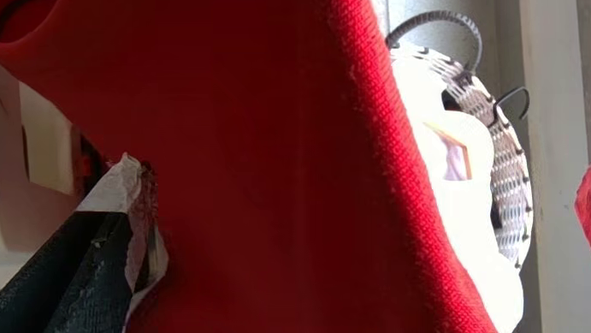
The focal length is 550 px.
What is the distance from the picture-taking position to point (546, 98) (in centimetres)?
99.7

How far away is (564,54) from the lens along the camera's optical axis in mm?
945

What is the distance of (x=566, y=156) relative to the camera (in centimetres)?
94.4

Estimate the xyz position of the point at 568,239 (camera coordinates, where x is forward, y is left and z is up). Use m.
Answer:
(0.939, -0.479, -0.127)

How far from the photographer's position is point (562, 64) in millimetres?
954

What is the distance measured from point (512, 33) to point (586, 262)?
1.552ft

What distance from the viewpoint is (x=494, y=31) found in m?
1.146

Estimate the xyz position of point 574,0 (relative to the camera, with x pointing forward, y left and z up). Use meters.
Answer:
(0.927, -0.473, 0.281)

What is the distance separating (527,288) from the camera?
1.047 m

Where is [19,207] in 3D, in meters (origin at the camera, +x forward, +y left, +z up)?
(0.279, 0.135, -0.020)

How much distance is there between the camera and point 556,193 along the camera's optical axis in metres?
0.969

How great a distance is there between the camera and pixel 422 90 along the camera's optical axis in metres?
0.732

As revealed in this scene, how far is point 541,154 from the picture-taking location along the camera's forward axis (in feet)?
3.305
